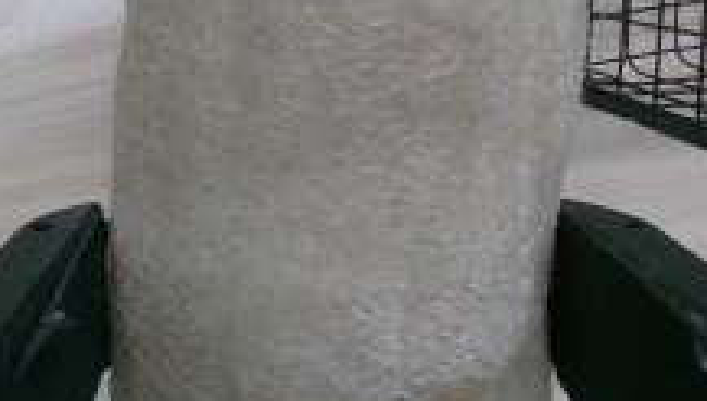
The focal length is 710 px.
[INFO] range to point <268, 83>: 72 mm
[INFO] closer one (point <216, 282>, point <92, 193>): point <216, 282>
[INFO] camera depth of point <255, 340>: 77 mm
[INFO] depth order point <105, 118> vs point <245, 249> - farther: point <105, 118>
[INFO] Euclidean distance point <180, 102> to point <92, 193>: 115 mm
